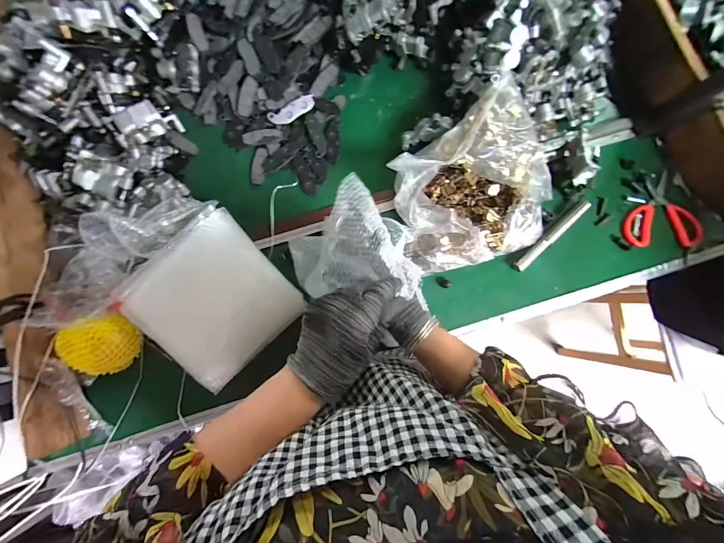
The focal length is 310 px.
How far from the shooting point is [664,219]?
1.941 feet

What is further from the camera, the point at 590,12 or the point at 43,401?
the point at 590,12

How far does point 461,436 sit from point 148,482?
25.4 centimetres

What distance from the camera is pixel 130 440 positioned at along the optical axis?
1.760 feet

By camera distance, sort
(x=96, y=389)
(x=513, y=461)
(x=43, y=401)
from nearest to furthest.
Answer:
(x=513, y=461)
(x=43, y=401)
(x=96, y=389)

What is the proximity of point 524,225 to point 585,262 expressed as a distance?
0.537ft

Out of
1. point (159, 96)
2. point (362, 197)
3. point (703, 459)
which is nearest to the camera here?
point (362, 197)

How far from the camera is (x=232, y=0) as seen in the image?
571 mm

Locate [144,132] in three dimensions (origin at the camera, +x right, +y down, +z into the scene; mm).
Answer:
(-404, -258, 581)

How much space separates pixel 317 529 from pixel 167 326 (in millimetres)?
428

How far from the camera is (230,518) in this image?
0.194 metres

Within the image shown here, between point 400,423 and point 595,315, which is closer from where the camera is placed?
point 400,423

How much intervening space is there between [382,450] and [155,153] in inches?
24.72

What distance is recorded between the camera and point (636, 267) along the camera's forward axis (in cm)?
58.2

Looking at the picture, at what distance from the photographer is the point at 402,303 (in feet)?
1.061

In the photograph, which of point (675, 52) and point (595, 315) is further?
point (595, 315)

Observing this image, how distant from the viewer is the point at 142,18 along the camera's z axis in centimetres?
53.8

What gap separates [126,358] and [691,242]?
1.016 metres

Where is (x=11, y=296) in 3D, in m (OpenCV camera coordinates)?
(-0.542, 0.039, 0.483)

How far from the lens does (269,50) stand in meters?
0.591

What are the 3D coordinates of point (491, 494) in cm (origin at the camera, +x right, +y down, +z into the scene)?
(7.0, 12.1, 16.9)

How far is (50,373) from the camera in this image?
0.480m

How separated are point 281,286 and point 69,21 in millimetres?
522
